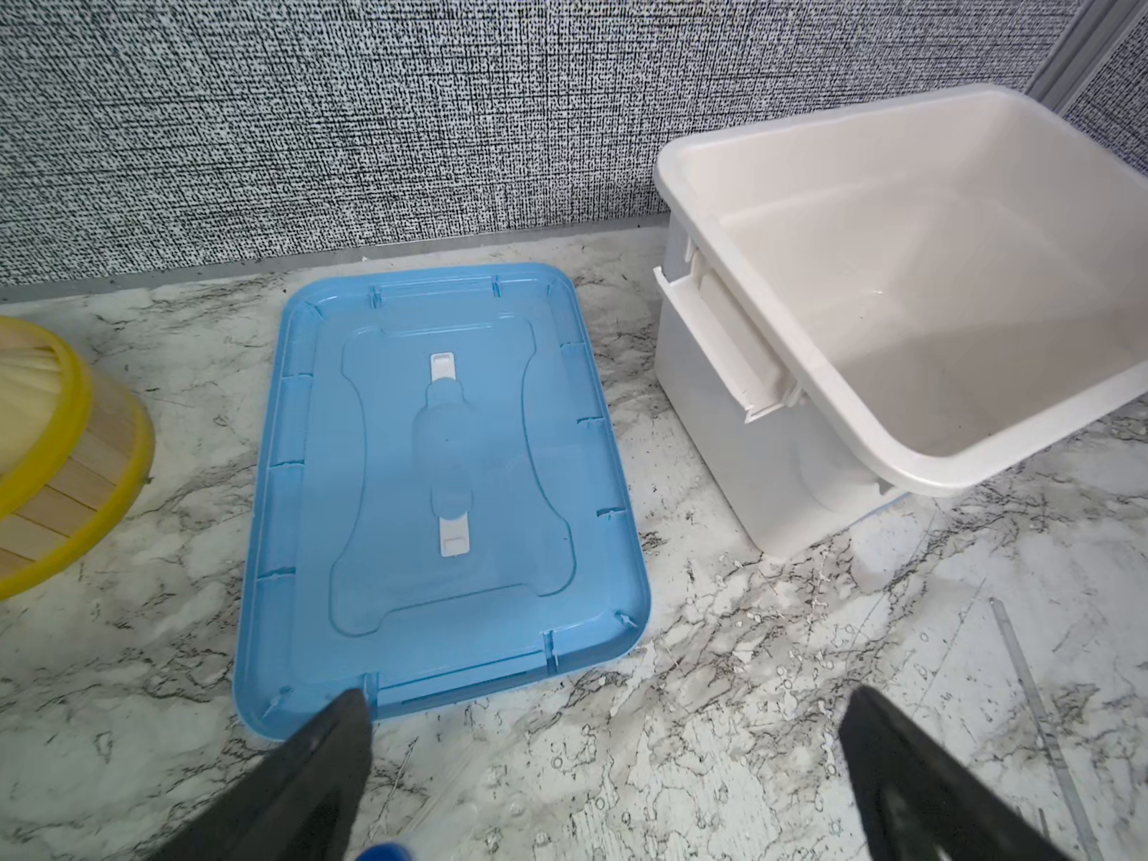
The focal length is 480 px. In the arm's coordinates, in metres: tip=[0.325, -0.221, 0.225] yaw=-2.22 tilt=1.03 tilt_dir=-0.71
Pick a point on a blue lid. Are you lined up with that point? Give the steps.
Blue lid: pixel (446, 485)
Where the gripper would land, going straight down: (560, 750)
Offset right in the picture: about -0.087 m
Offset up in the picture: about 0.153 m
Picture right, in the arm's axes = (cos(yaw), sin(yaw)) = (cos(-2.22), sin(-2.22)) = (-0.605, -0.797)
Picture up, in the arm's axes = (-sin(yaw), cos(yaw)) = (0.797, -0.605)
Move = offset right * picture right + offset up * picture up = -0.087 * (-0.605, -0.797) + 0.153 * (0.797, -0.605) = (0.175, -0.023) m
Goal = tip + move = (0.325, -0.221) + (0.175, -0.023) = (0.500, -0.244) m
Length of the move = sqrt(0.175^2 + (-0.023)^2) = 0.177 m
Lined up (within 0.02 m)? 0.177 >= 0.02, so no
